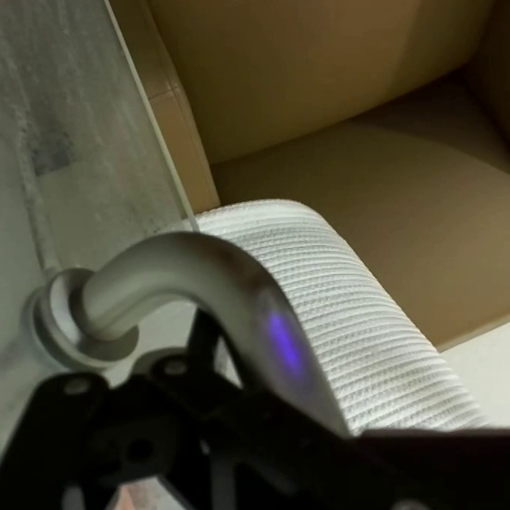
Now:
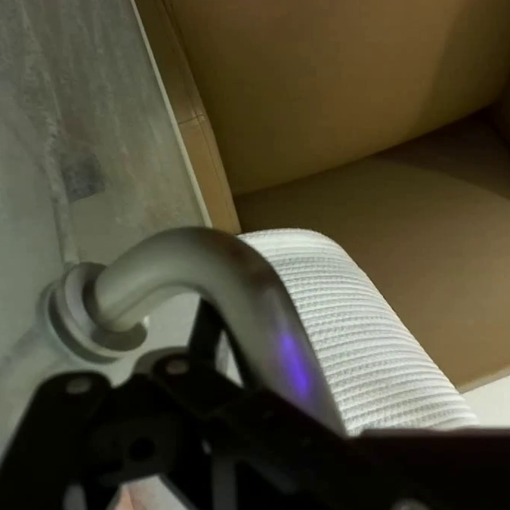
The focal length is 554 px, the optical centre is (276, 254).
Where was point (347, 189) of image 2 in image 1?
[324, 155]
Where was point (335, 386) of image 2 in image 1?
[323, 358]
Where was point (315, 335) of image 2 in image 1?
[300, 306]
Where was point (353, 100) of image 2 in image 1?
[329, 65]
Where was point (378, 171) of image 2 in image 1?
[355, 137]
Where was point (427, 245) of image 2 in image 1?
[404, 210]
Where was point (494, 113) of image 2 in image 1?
[468, 74]
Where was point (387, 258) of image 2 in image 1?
[365, 223]
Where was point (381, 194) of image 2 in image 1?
[358, 160]
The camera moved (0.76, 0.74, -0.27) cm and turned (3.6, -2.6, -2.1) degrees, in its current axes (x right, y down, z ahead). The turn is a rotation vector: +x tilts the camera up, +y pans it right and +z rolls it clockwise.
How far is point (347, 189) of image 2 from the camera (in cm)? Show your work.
Match in image 1: (324, 155)
Lens distortion: small
Without the rotation = (324, 155) rotated by (-3.6, 2.6, 2.1) degrees = (352, 192)
Disparity in x = 352 - 347 = 5 px, too small to triangulate
Depth ≈ 99.9 cm
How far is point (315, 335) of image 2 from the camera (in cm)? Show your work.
Match in image 1: (300, 306)
Lens distortion: small
Without the rotation = (300, 306) rotated by (-3.6, 2.6, 2.1) degrees = (323, 343)
Disparity in x = 323 - 315 = 8 px, too small to triangulate
Depth ≈ 54.0 cm
